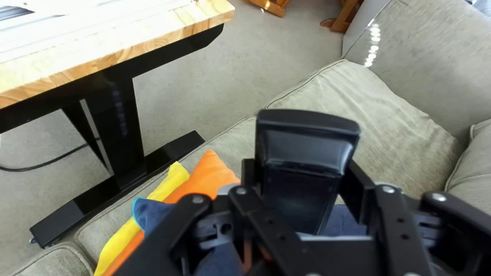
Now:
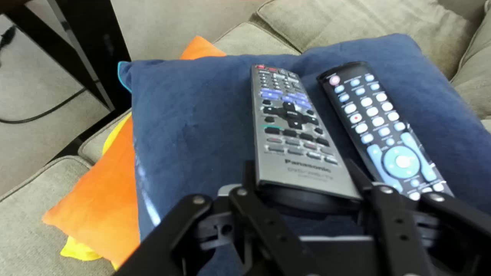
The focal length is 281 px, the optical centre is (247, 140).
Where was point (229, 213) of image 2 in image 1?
on the gripper
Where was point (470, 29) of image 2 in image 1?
[457, 148]
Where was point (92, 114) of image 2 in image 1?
[90, 169]
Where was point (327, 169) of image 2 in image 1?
out of view
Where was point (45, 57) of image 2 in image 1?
hidden
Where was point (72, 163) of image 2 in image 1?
[66, 254]
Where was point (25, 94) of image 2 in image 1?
[29, 142]
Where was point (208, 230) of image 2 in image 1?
on the gripper
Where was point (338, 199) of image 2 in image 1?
moved
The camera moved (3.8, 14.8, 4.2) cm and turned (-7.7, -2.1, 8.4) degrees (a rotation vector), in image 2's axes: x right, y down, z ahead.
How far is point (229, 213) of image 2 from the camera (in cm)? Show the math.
In image 1: it moves with the camera, so can't triangulate
Estimated depth ≈ 11.7 cm
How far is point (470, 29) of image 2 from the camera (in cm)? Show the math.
In image 1: (457, 148)
Lens distortion: small
Without the rotation = (457, 148) rotated by (7.7, 2.1, -8.4) degrees = (472, 77)
Parallax in y = 77 - 29 = 48 px
Pixels from centre = 77 - 140 = -63 px
Depth = (focal length · move down - pixels from centre · move ahead) / parallax = (281 · 14.8 - (-63) · 4.2) / 48 = (4158.8 - (-264.6)) / 48 = 4423.4 / 48 = 92.2 cm
